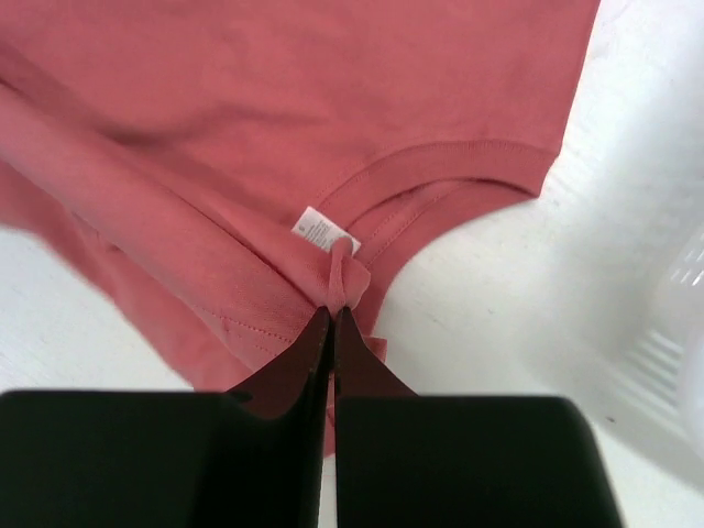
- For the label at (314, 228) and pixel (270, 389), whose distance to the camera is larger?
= label at (314, 228)
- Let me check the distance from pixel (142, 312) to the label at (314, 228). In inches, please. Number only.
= 4.2
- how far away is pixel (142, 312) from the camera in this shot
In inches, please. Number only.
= 9.2
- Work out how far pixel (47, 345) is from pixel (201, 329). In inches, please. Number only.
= 4.7
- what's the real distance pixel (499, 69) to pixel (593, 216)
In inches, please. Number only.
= 3.3
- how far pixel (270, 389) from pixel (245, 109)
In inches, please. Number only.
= 7.0
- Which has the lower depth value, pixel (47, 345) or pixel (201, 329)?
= pixel (201, 329)
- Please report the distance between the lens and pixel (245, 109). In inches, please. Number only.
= 8.7
